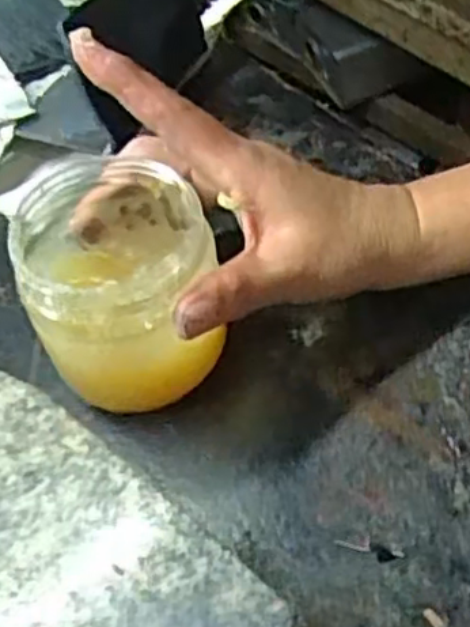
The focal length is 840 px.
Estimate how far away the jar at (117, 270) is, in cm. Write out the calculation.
Endpoints: (117, 156), (116, 415)
Actual size: about 10.5 cm
Size in pixels = sqrt((117 - 116)^2 + (415 - 156)^2) = 259 px
Depth = focal length * actual size / size in pixels = 840 * 10.5 / 259 = 34.1 cm
